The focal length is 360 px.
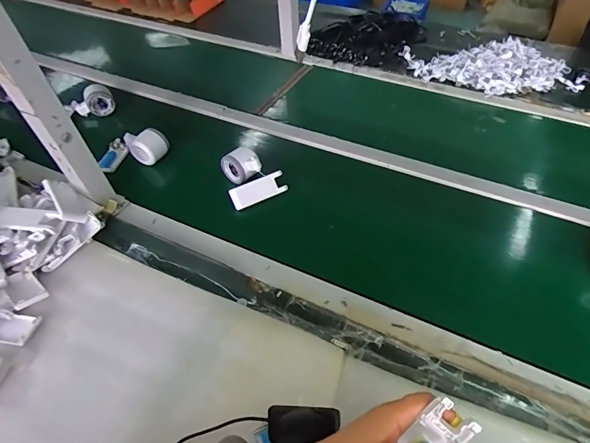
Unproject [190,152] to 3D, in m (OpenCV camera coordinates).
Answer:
(-0.216, -0.145, 0.771)

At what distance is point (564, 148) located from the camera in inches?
29.12

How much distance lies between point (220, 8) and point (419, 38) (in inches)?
31.24

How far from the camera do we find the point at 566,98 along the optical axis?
0.868 m

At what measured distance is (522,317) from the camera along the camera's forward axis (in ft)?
2.352

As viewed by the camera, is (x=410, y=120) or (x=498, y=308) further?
(x=410, y=120)

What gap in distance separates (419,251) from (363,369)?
0.433 m

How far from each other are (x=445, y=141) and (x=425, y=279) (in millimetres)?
325

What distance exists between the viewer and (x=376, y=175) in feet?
2.511

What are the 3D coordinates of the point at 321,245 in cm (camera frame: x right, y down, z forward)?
(6.3, 5.4, 79.4)

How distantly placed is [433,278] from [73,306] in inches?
27.36

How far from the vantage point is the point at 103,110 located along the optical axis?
866 millimetres

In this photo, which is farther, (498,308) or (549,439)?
(498,308)

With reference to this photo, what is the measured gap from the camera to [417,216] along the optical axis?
31.36 inches

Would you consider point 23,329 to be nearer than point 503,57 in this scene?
Yes

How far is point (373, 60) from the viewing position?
3.323ft

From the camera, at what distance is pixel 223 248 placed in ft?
1.938

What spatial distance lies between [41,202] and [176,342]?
1.063ft

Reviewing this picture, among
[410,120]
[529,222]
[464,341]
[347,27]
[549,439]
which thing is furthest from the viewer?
[347,27]

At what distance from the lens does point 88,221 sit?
598 millimetres

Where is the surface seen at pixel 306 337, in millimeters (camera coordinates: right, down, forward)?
(17, 155, 474)

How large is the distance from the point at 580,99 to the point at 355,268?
726 millimetres

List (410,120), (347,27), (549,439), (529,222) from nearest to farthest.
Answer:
(549,439), (529,222), (410,120), (347,27)
